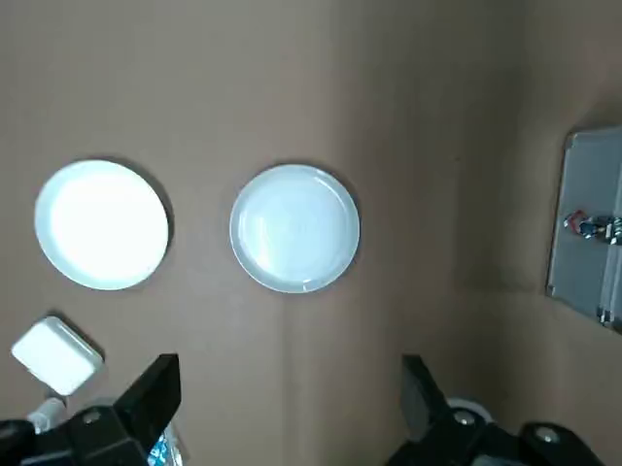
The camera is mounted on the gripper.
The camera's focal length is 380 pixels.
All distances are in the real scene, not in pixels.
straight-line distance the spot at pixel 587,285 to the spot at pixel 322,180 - 15.1 inches
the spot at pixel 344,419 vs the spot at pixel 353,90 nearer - the spot at pixel 353,90
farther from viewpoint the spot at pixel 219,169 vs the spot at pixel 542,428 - the spot at pixel 219,169
